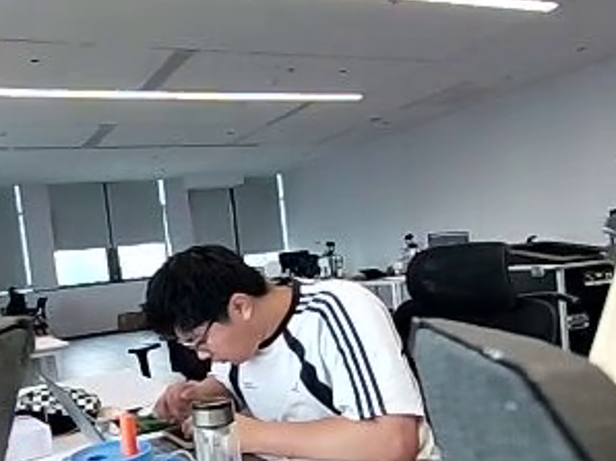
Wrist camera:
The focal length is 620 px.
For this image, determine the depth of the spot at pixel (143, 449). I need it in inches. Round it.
About 23 in.
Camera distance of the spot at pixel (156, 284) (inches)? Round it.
47 in from the camera.
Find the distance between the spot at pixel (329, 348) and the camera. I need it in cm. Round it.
That's 117 cm.
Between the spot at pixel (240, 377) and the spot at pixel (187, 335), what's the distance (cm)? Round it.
Best guess: 24 cm.
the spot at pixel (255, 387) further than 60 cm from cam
Yes
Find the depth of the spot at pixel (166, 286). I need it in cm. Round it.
It's about 118 cm away.
